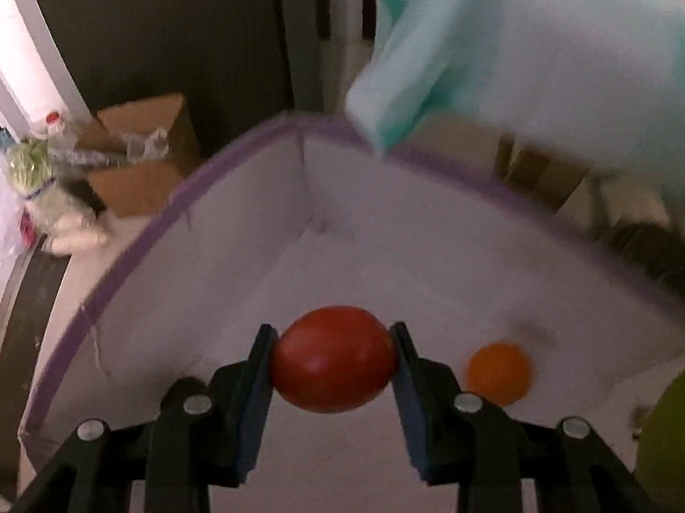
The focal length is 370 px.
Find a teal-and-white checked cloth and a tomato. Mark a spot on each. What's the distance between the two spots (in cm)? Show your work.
Teal-and-white checked cloth: at (527, 12), depth ≈ 8.0 cm
Tomato: at (334, 359), depth ≈ 9.5 cm
Difference in the image plane ≈ 11.2 cm
Depth difference = 9.5 − 8.0 = 1.5 cm
Straight-line distance = √(difference in the image plane² + depth difference²) = √(11.2² + 1.5²) = 11.3 cm
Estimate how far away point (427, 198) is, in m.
0.20
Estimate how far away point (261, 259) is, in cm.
26.5
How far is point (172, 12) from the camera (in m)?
0.57
